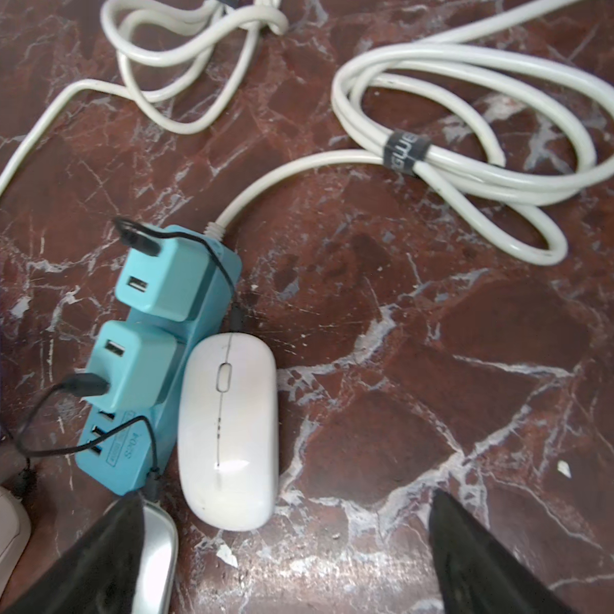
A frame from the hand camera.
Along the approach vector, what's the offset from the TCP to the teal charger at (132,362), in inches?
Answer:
It's 3.2 inches.
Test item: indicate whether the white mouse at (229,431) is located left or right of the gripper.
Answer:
Easy: left.
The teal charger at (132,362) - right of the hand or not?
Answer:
No.
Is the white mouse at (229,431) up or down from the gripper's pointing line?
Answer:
Move the gripper down.
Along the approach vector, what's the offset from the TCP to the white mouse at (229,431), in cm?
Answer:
The white mouse at (229,431): 8.3 centimeters.
